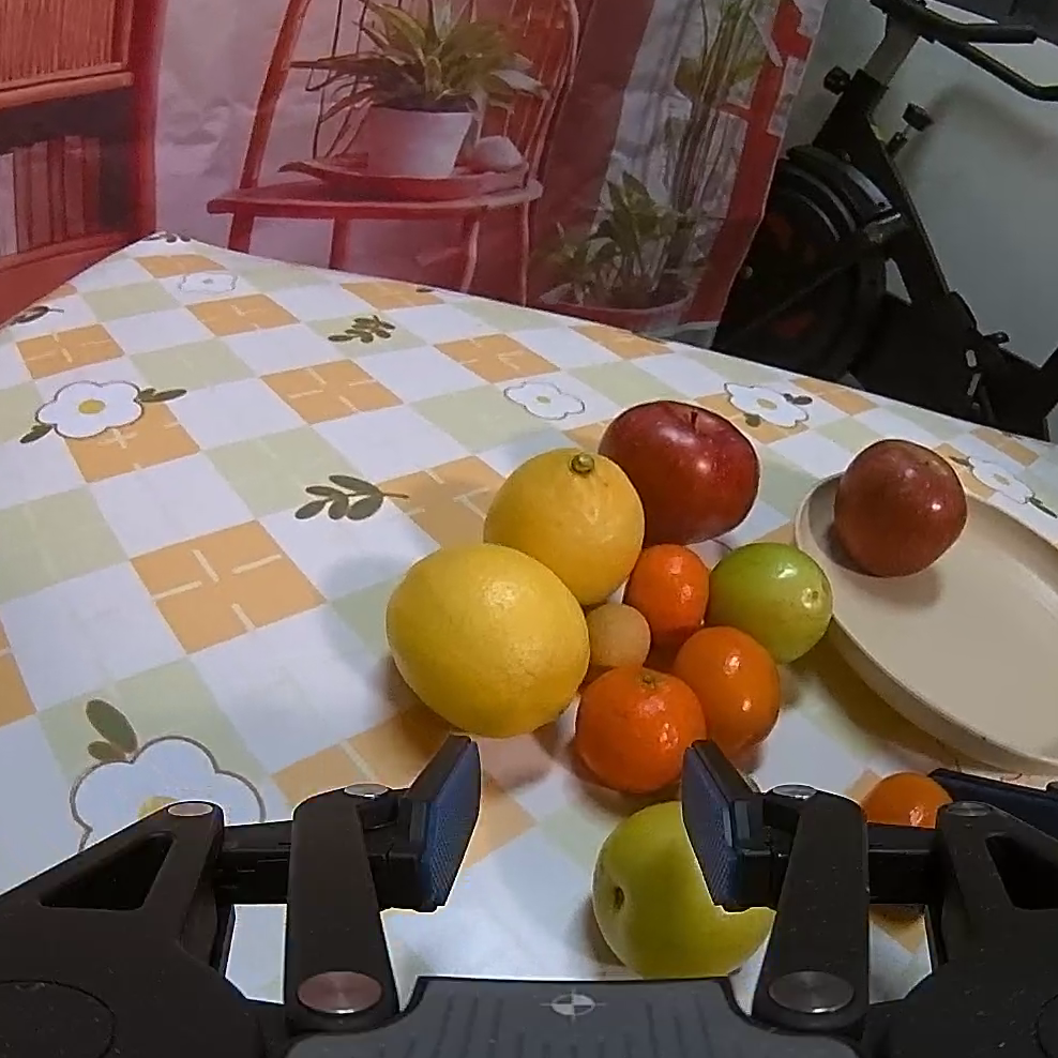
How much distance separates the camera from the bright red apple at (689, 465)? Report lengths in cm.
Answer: 30.7 cm
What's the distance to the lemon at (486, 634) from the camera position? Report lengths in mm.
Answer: 217 mm
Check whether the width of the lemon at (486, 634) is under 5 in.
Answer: yes
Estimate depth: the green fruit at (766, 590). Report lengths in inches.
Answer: 10.7 in
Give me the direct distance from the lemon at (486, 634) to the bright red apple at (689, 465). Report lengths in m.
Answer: 0.127 m
